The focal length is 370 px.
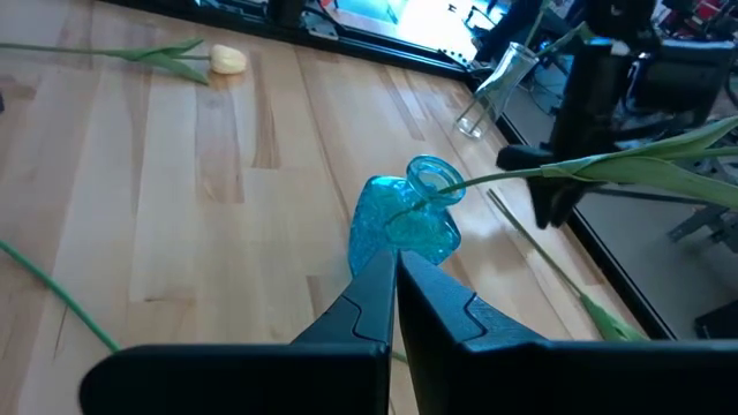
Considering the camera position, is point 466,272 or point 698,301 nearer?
point 466,272

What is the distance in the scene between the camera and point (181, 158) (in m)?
0.355

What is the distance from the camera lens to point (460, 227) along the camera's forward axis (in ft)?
1.459

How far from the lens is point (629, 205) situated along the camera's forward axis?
8.386 feet

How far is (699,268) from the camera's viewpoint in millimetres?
2336

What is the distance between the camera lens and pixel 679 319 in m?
1.898

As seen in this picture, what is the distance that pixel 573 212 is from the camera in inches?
21.05

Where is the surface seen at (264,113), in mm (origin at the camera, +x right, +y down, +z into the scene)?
(-122, -108, 447)

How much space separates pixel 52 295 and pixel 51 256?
1.22 inches

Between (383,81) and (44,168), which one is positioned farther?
(383,81)

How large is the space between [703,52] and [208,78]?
20.46 inches

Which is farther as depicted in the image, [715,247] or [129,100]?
[715,247]

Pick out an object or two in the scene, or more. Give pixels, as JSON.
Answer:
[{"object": "clear vase", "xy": [496, 80]}]

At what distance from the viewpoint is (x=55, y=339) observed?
0.751 feet

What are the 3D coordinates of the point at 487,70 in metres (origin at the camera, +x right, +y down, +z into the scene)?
(0.236, -0.260, 0.729)

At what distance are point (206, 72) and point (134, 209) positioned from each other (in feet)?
0.743

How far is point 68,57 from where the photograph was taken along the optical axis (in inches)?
15.18

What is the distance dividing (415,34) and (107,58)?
1.774 feet
